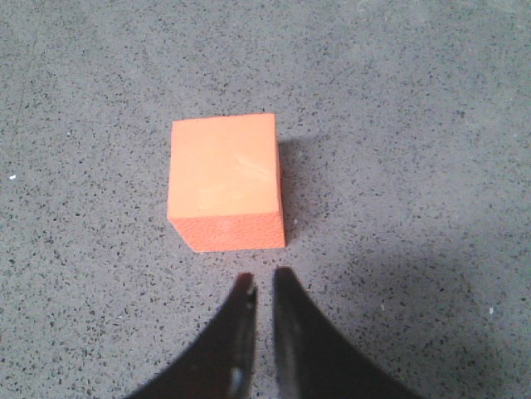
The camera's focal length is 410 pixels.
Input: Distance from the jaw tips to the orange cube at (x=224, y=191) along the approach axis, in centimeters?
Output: 10.4 centimeters
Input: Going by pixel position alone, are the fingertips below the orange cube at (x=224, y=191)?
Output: yes
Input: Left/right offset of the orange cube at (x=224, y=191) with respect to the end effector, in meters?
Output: left 0.024 meters
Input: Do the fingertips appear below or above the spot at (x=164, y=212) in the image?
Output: below
